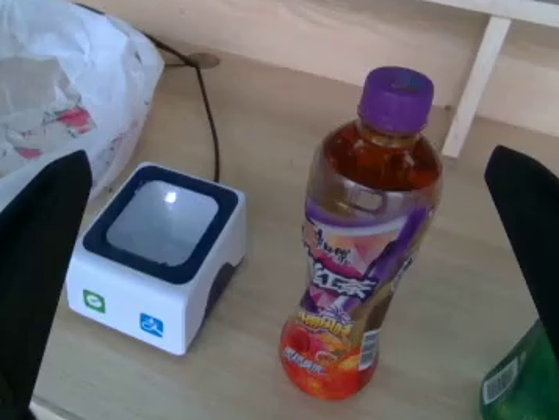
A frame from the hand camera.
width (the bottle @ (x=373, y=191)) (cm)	5.3
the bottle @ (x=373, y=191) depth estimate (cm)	22.1
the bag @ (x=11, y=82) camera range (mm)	604
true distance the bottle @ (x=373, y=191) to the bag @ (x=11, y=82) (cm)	52.8
